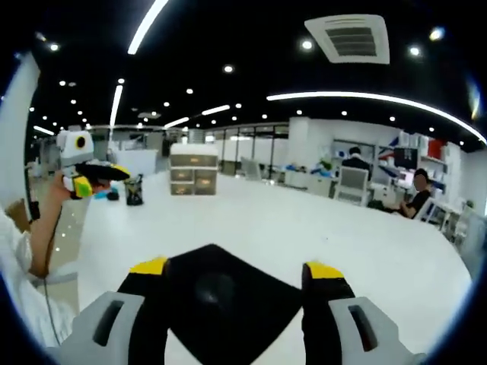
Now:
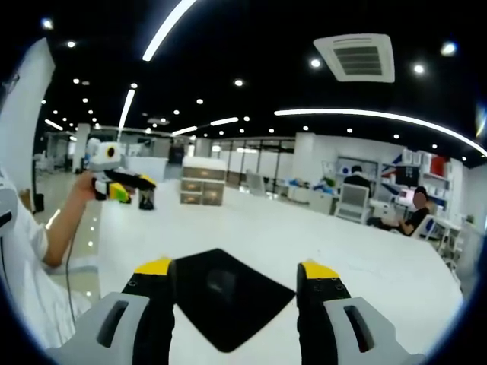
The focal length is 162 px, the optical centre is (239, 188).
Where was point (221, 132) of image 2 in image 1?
[214, 121]
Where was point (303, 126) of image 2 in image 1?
[296, 110]
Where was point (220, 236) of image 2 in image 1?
[214, 228]
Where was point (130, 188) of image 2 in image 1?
[104, 182]
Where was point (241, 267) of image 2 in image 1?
[240, 266]
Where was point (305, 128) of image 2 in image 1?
[299, 112]
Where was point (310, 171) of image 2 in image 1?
[306, 155]
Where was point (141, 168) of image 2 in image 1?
[130, 162]
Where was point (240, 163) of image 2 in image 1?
[234, 151]
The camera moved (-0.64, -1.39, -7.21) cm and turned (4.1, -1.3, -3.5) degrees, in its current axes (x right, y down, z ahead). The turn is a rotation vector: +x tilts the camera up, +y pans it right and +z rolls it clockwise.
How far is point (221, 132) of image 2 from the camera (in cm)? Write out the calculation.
Match in image 1: (214, 121)
Lens distortion: small
Without the rotation = (214, 121) rotated by (-4.1, 1.3, 3.5) degrees = (222, 133)
Shift in x = 222 − 221 = 1 px, too small to triangulate
Estimated depth ≈ 633.8 cm
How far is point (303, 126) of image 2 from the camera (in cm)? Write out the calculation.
Match in image 1: (296, 110)
Lens distortion: too large to triangulate
Estimated depth ≈ 489.3 cm
